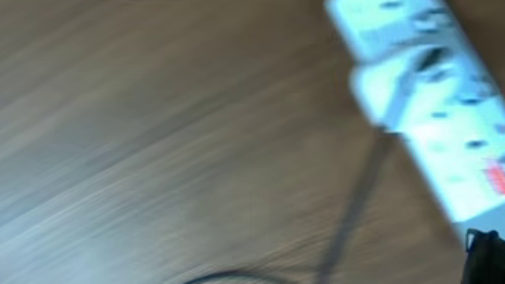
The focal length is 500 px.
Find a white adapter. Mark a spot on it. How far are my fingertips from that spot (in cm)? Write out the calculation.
Where the fingertips would meet: pixel (226, 255), depth ≈ 9.5 cm
White adapter: pixel (456, 125), depth ≈ 32.7 cm
Forward = object depth − fingertip depth = 32.7 − 9.5 = 23.2 cm
Right of the fingertips ≈ 15.2 cm
Down from the fingertips ≈ 0.0 cm
Straight-line distance = √(forward² + right² + down²) = √(23.2² + 15.2² + 0.0²) = 27.7 cm
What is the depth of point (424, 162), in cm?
32.9
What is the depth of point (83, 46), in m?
0.427
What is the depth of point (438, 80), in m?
0.303
